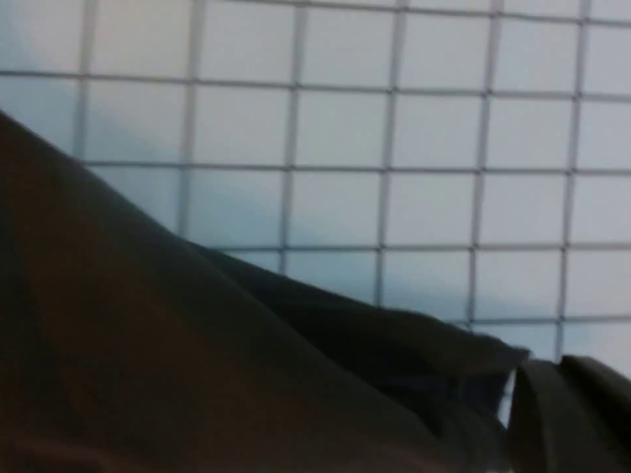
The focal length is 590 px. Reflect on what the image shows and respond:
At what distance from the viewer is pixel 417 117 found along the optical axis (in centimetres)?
27.7

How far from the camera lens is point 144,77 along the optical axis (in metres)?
0.264

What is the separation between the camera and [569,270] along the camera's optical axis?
28.5 cm

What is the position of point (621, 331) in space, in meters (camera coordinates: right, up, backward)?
(0.151, -0.047, -0.288)

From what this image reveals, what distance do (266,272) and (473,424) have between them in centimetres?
12.2

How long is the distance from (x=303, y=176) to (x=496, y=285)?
0.106m

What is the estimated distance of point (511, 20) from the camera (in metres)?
0.280

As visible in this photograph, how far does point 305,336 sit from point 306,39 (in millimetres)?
136

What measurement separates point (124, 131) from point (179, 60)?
0.039 m

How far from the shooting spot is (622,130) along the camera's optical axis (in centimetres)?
28.6

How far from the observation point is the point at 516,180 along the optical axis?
282 millimetres

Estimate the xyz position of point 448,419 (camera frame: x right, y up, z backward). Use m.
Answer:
(0.063, -0.087, -0.280)

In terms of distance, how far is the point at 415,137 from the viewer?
0.277 metres

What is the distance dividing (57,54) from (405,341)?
200mm

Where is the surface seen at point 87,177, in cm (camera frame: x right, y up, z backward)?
(-9.9, 2.6, -26.6)

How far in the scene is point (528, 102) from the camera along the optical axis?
28.1cm

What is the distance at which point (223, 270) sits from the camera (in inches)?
10.70

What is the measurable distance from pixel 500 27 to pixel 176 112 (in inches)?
6.09
